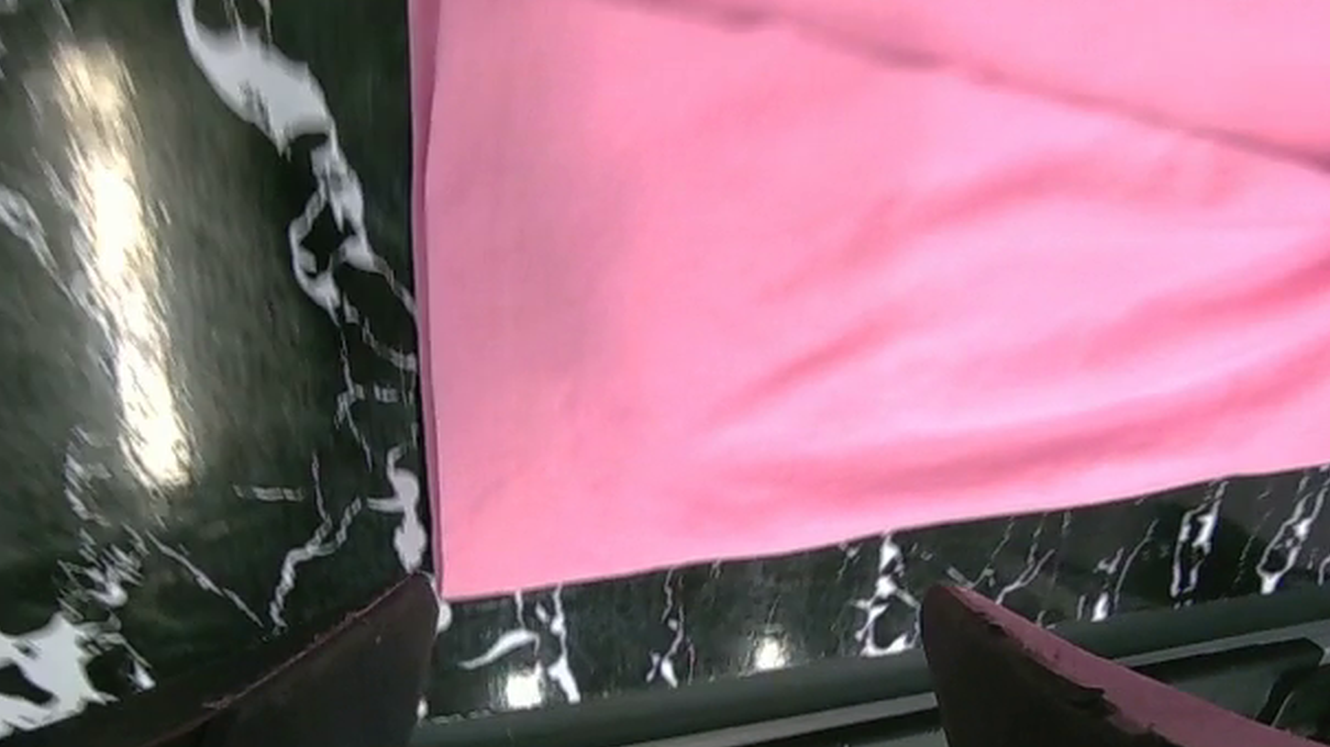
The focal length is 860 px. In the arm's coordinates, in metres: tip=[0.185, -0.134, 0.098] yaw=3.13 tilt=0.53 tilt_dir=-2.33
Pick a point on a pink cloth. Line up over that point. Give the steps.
Pink cloth: pixel (814, 249)
Where the gripper would land: (548, 403)
Gap right in the image ≈ 0.077 m
Gap up in the image ≈ 0.036 m
Image right, in the arm's axes = (cos(yaw), sin(yaw)) = (cos(3.13), sin(3.13)) = (-1.000, 0.012)
Image up, in the arm's axes = (-sin(yaw), cos(yaw)) = (-0.012, -1.000)
Move = gap right * image right + gap up * image up = 0.077 * (-1.000, 0.012) + 0.036 * (-0.012, -1.000) = (-0.077, -0.035) m
Goal = tip + move = (0.185, -0.134) + (-0.077, -0.035) = (0.108, -0.169) m
Distance to move = sqrt((-0.077)^2 + (-0.035)^2) = 0.085 m
Lined up to begin with (within 0.02 m)? 0.085 >= 0.02, so no
